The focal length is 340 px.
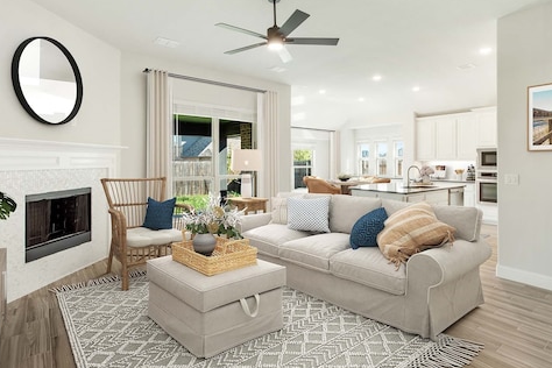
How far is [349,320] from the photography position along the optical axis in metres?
2.66

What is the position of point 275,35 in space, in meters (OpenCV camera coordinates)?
(0.00, -1.31, 2.96)

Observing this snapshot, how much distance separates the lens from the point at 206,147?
5652 mm

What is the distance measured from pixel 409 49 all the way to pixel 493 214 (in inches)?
154

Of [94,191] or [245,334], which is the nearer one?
[245,334]

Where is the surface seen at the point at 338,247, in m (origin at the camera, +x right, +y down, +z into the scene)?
(0.55, 0.55, 3.04)

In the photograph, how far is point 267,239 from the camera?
138 inches

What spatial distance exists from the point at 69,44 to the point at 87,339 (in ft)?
9.93

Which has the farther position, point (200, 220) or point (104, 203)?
point (104, 203)

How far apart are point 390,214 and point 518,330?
122 centimetres

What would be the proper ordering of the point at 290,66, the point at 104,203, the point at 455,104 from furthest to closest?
the point at 455,104, the point at 290,66, the point at 104,203

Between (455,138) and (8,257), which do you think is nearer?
(8,257)

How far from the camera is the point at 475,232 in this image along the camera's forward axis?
9.12 ft

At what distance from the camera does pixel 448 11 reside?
3.32 metres

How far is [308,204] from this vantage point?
3.70 meters

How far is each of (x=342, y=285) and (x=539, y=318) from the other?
1517 millimetres

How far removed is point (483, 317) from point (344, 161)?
7499 mm

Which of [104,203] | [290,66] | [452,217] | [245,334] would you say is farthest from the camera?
[290,66]

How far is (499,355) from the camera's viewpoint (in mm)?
2190

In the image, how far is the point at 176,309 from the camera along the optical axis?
2.38 meters

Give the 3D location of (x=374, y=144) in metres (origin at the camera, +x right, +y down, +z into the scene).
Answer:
(2.75, -1.10, 9.49)

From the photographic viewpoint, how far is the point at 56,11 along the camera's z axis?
11.1 feet

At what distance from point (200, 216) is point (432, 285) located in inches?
66.8
